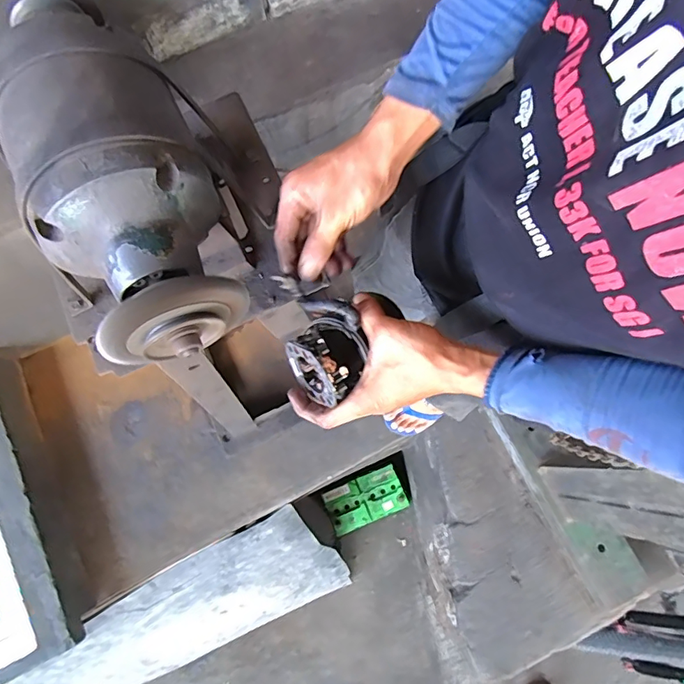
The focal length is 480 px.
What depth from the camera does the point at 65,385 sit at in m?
1.417

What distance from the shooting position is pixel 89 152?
368 mm

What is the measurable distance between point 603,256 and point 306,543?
4.897 feet

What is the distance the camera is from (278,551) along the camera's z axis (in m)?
1.488

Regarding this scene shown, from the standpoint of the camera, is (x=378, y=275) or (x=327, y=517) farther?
(x=327, y=517)

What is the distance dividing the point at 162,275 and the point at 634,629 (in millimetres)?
1627

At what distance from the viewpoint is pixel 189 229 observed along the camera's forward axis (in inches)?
16.56

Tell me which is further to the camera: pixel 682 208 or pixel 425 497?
pixel 425 497

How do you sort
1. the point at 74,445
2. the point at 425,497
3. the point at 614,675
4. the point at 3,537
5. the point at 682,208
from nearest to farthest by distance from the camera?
the point at 682,208
the point at 3,537
the point at 74,445
the point at 425,497
the point at 614,675

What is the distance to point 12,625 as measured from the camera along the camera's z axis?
1.109 metres

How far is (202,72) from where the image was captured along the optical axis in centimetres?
95.9

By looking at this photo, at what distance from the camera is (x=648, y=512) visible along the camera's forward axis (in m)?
0.824

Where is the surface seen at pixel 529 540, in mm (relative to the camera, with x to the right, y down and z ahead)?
(483, 511, 1236)

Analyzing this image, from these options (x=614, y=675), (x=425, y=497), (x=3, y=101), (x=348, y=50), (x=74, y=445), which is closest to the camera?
(x=3, y=101)

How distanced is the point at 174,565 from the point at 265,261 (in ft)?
3.551

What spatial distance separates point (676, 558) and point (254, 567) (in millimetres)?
1098

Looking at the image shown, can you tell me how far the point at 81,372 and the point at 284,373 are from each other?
637 millimetres

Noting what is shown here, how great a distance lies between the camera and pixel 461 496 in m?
1.266

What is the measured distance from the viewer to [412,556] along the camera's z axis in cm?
199.6

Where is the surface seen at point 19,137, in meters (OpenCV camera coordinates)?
(-0.261, -0.166, 0.389)

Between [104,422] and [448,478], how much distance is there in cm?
94.7

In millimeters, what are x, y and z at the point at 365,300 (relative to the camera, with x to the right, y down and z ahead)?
(21, -38, 440)

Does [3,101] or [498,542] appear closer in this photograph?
[3,101]
